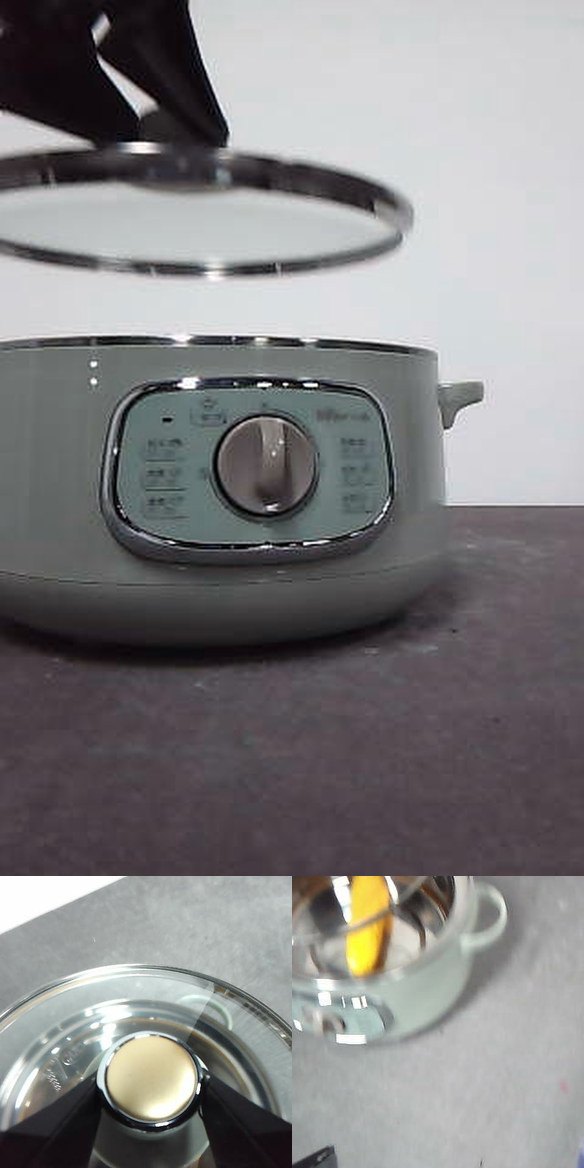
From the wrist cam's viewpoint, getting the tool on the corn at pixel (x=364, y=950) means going up.
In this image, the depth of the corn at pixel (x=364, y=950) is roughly 0.428 m.
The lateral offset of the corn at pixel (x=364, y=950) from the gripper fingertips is 0.107 m to the left.
